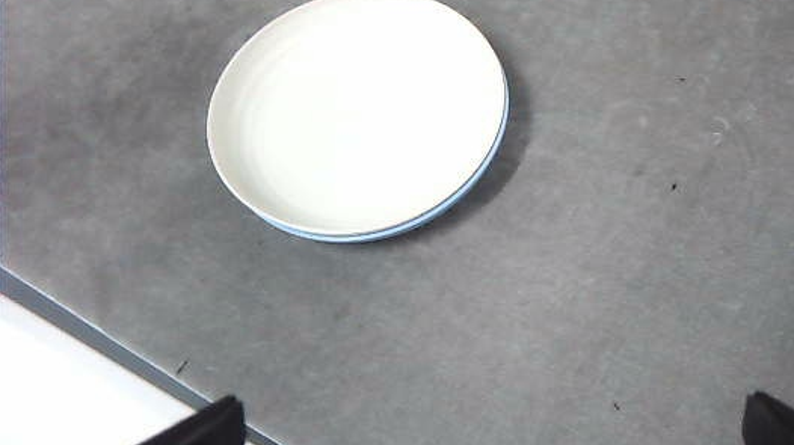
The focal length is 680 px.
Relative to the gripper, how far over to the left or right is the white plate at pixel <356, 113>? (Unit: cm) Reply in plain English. 9.8 centimetres to the left.
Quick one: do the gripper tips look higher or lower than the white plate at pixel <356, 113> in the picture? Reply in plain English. The gripper tips are lower in the picture.
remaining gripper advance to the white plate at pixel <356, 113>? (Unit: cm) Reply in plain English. The white plate at pixel <356, 113>: 38.7 centimetres.
